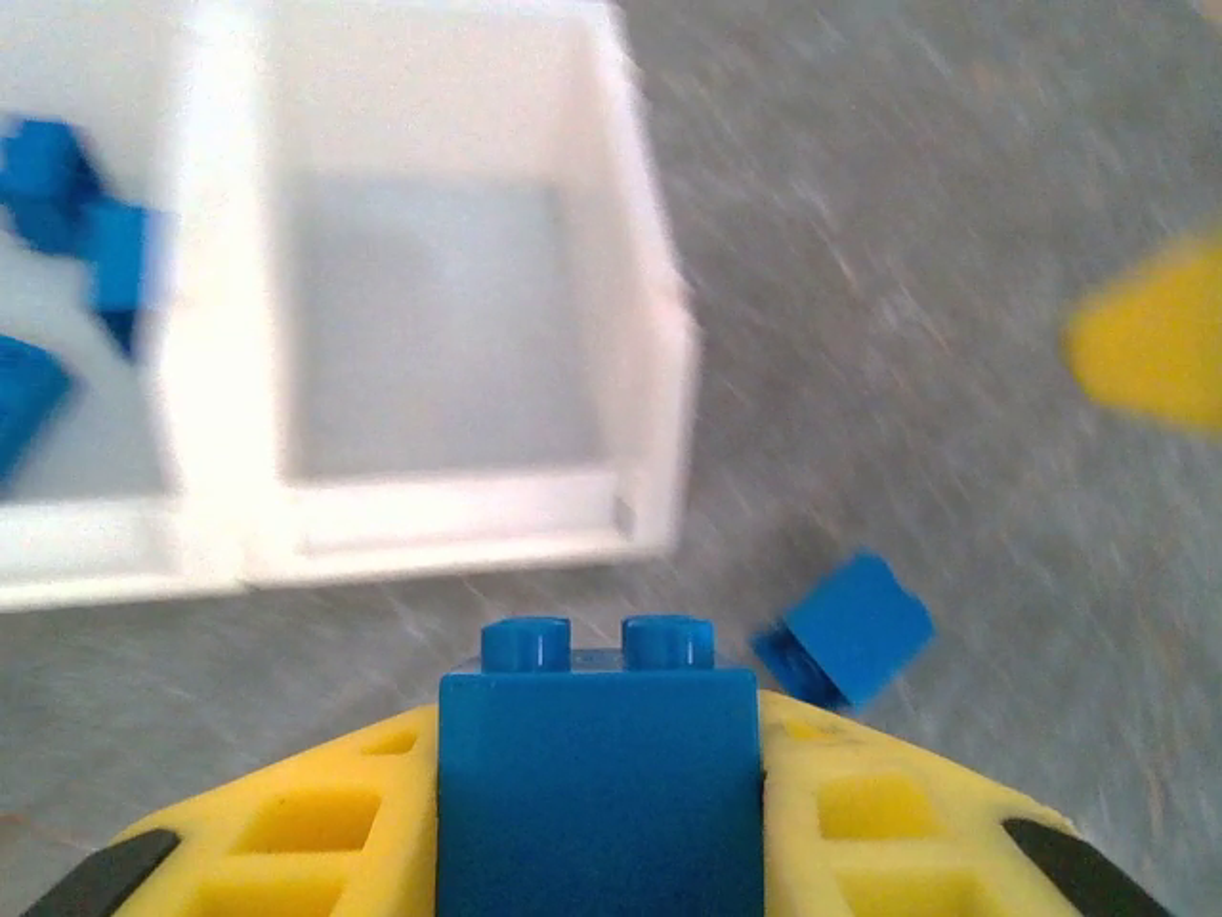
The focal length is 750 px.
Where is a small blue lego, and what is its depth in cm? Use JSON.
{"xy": [48, 182], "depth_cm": 23.3}
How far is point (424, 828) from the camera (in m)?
0.07
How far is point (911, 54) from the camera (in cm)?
40.2
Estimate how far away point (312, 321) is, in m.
0.27
